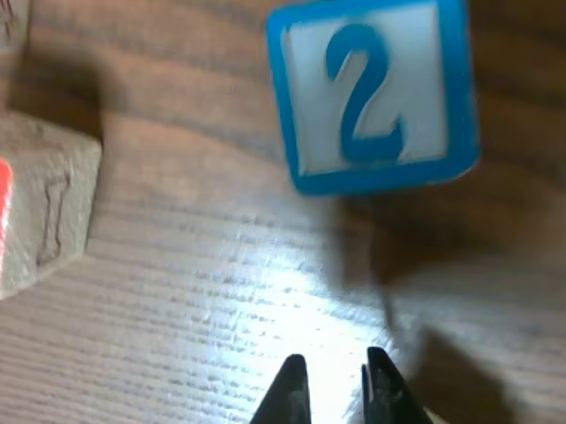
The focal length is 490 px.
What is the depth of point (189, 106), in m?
0.110
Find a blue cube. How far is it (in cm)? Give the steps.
Position in the image: (368, 45)
Endpoints: (277, 100), (472, 71)
Span in pixels = √((472 − 277)² + (100 − 71)²) = 197 px
True span ≈ 2.9 cm
Distance = focal length × true span ÷ span in pixels = 490 × 2.9 ÷ 197 = 7.2 cm
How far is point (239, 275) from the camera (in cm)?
11.9
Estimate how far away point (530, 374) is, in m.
0.112
